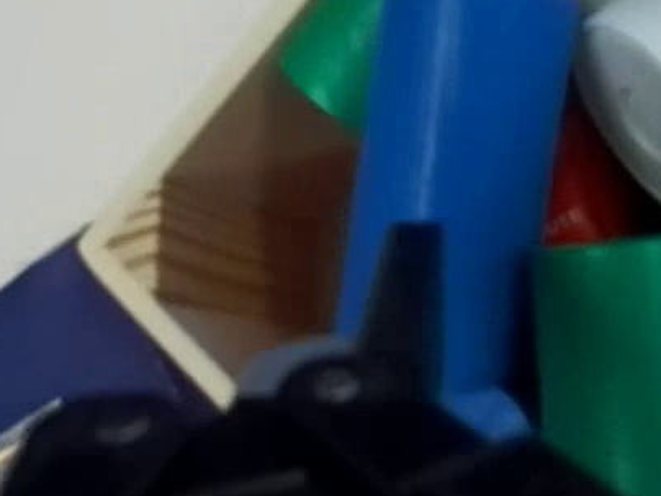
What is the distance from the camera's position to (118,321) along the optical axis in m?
0.23

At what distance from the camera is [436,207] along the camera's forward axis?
168mm

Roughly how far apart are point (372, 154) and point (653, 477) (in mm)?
60

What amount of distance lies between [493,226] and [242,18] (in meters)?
0.13

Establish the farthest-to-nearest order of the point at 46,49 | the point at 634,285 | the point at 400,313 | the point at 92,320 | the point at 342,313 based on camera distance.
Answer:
the point at 46,49 > the point at 92,320 > the point at 342,313 > the point at 634,285 > the point at 400,313

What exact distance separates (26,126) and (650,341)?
194mm

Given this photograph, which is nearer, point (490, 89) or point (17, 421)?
point (490, 89)

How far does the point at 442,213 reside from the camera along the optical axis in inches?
6.63

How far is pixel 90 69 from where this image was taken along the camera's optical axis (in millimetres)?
302

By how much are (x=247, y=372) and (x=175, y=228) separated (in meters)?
0.03

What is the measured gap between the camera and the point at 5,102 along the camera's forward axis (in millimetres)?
312

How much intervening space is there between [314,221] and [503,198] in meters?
0.07

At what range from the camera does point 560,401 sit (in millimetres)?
165

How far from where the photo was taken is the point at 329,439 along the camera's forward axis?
4.36 inches

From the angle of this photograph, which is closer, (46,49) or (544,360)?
(544,360)

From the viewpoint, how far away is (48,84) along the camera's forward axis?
12.09 inches

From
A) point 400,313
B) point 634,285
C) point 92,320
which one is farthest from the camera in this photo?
point 92,320

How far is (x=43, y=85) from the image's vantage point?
1.010 feet

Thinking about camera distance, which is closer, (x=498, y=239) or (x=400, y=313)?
(x=400, y=313)

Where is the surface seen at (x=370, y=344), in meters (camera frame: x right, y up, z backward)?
(0.004, -0.010, -0.128)

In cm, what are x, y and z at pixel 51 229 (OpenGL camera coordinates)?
(-6.4, 0.5, -29.9)

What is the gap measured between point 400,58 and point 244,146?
0.05 meters

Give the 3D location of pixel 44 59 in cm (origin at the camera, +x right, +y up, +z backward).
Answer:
(-6.9, 4.7, -30.9)
